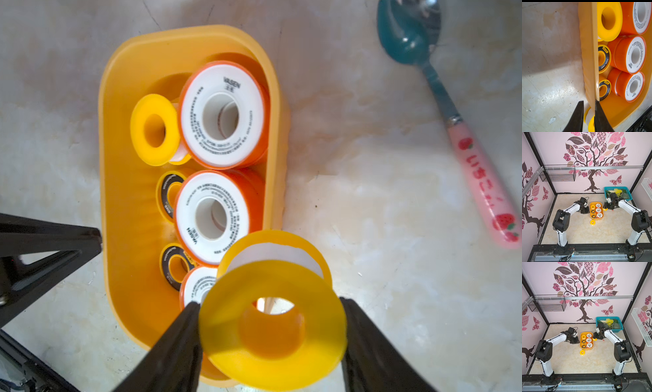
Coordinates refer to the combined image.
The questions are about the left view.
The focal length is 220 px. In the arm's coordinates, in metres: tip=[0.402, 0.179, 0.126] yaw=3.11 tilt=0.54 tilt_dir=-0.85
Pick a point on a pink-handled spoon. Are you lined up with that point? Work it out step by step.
Pink-handled spoon: at (485, 194)
Going straight down, the gripper lands at: (319, 239)
Offset right in the picture ≈ 0.107 m
Offset up in the picture ≈ 0.043 m
Picture right, in the arm's axes = (cos(yaw), sin(yaw)) = (cos(3.11), sin(3.11)) = (-1.000, 0.032)
Picture up, in the arm's axes = (-sin(yaw), cos(yaw)) = (-0.032, -1.000)
Move = offset right × picture right + offset up × picture up = 0.107 × (-1.000, 0.032) + 0.043 × (-0.032, -1.000) = (-0.108, -0.040) m
Target = tip + move = (0.402, 0.179) + (-0.108, -0.040) = (0.294, 0.139) m
Distance to move = √((-0.108)² + (-0.040)²) = 0.115 m
Lined up (within 0.02 m)? 0.115 ≥ 0.02, so no
